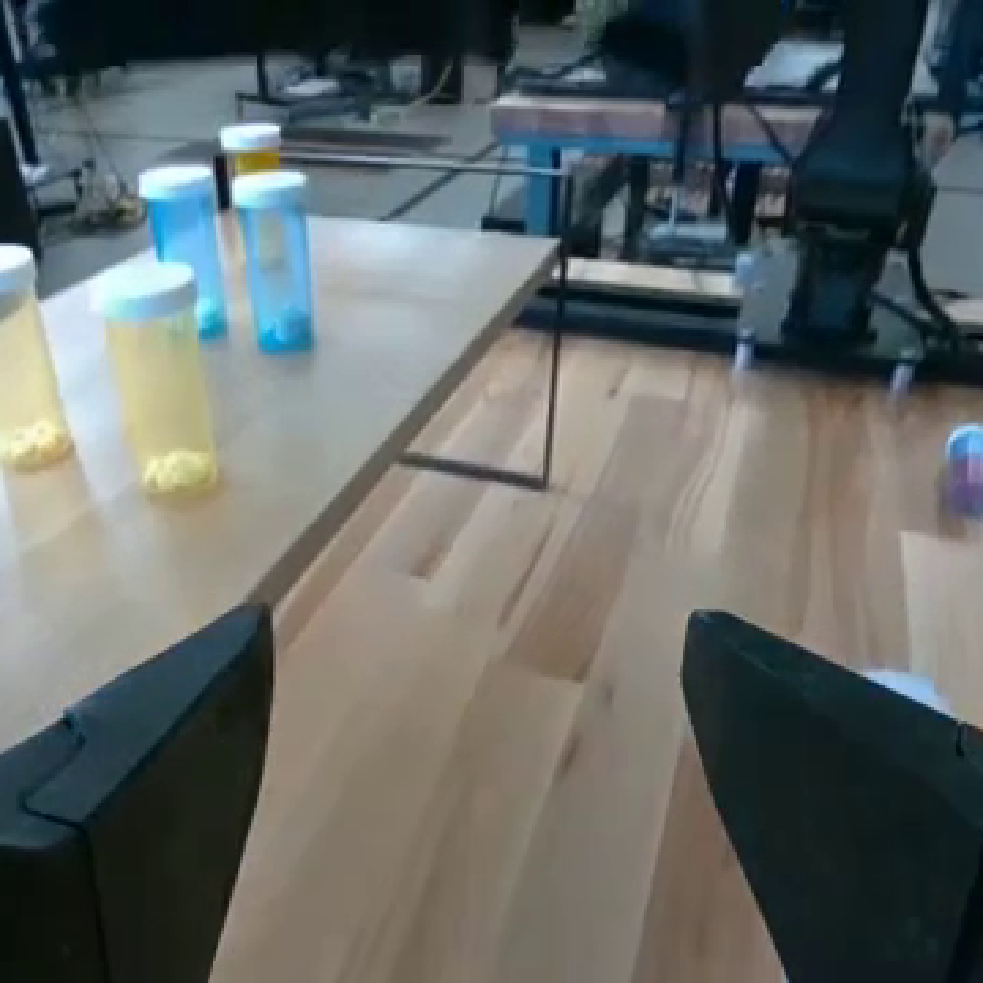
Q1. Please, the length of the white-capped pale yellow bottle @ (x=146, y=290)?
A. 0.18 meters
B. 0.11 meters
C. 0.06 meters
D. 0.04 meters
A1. C

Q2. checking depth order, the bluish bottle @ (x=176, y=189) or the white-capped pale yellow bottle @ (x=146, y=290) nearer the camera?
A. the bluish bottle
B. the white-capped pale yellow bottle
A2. B

